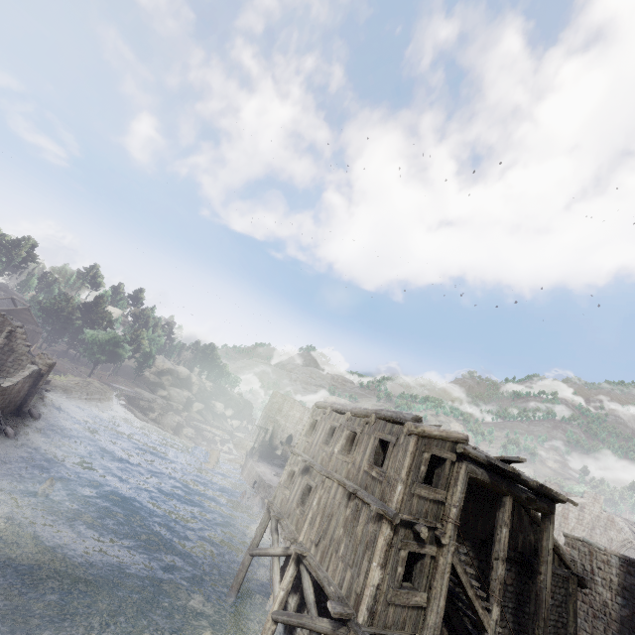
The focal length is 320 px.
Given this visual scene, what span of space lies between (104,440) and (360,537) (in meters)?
34.8

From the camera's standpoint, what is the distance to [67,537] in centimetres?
1558

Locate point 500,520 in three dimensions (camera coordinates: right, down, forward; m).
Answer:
(6.27, 6.95, 10.88)

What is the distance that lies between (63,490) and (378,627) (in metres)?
21.3

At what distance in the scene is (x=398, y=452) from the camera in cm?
1037

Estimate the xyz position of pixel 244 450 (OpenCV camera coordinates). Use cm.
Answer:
(-1334, 2440, 5806)

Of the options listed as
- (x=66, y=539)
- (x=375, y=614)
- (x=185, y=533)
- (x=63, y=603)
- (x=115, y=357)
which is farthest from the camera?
(x=115, y=357)

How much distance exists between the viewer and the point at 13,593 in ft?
36.7

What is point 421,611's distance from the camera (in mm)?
9266

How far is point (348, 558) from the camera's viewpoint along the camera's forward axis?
10016 mm

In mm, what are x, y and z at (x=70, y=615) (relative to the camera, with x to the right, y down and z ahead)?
(-8809, 10652, 11344)

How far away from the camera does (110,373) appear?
73.8 meters

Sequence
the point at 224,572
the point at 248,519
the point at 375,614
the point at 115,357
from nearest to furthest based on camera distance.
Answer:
1. the point at 375,614
2. the point at 224,572
3. the point at 248,519
4. the point at 115,357

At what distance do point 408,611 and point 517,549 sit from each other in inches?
298

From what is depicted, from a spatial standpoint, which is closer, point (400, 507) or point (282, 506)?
point (400, 507)

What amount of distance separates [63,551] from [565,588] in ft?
74.3

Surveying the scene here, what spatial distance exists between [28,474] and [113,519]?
20.4 ft

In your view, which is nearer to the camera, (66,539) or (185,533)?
(66,539)

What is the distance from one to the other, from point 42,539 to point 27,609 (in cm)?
485

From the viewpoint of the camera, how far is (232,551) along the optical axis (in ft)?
68.3

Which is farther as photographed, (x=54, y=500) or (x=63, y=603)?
(x=54, y=500)

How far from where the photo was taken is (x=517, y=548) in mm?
13547

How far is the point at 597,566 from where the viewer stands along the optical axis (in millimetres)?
18797
